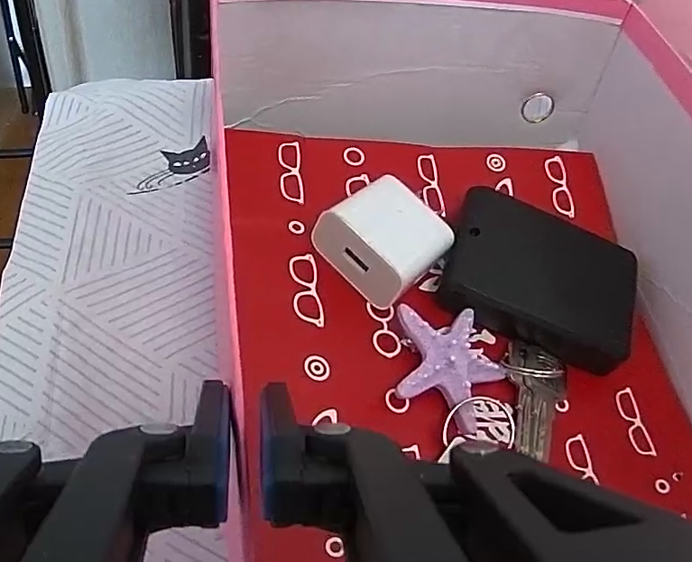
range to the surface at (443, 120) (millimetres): 327
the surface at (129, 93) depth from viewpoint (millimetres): 350
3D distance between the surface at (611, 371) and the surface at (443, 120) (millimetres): 145
